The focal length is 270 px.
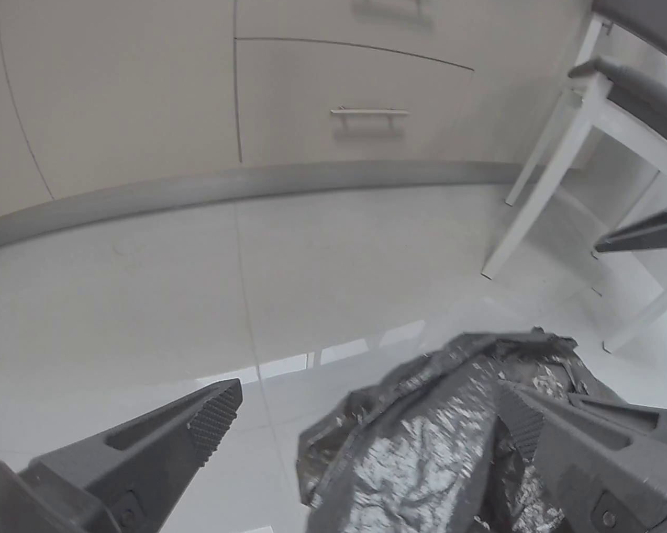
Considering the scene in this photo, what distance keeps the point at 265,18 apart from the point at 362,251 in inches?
16.70

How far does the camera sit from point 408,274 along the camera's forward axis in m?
0.493

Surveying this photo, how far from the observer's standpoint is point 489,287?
1.613ft

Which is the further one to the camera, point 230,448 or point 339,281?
point 339,281

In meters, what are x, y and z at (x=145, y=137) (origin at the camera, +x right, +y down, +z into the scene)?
(-0.312, -0.204, 0.369)

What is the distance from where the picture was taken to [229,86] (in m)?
0.356

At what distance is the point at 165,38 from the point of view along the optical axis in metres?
0.271

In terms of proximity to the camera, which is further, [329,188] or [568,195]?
[568,195]

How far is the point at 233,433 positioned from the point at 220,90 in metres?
0.484

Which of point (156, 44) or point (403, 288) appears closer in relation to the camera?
point (156, 44)

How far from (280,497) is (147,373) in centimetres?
23.7

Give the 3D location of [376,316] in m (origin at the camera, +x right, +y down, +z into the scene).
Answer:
(0.068, 0.080, 0.430)

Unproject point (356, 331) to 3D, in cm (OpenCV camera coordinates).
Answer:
(3.4, 9.9, 40.9)

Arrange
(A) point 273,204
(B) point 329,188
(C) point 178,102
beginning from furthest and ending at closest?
(B) point 329,188 > (A) point 273,204 > (C) point 178,102

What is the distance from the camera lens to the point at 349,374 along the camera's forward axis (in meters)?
0.364

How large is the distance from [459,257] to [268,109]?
0.468 m

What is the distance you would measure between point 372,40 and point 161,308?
54.6 centimetres

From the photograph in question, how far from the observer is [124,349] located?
1.124ft

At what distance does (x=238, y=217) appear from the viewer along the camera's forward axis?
0.548 meters

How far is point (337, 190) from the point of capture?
0.647 metres

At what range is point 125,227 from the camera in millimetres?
496

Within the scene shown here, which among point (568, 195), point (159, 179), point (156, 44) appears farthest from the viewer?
point (568, 195)

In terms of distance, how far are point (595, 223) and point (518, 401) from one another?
1.195 m
